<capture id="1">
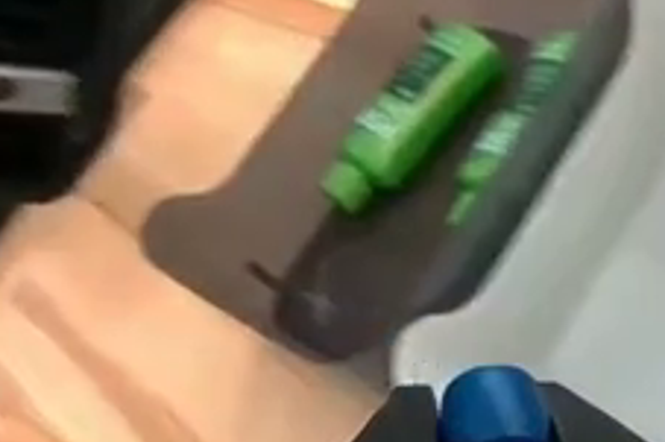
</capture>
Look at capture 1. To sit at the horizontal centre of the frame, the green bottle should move left.
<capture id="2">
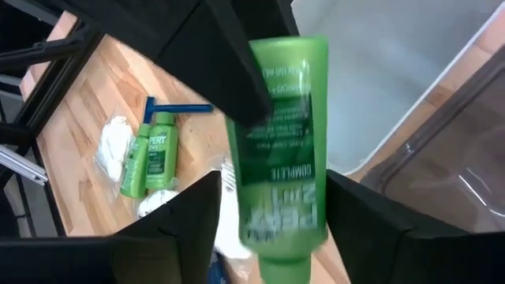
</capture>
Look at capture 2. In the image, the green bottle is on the left.
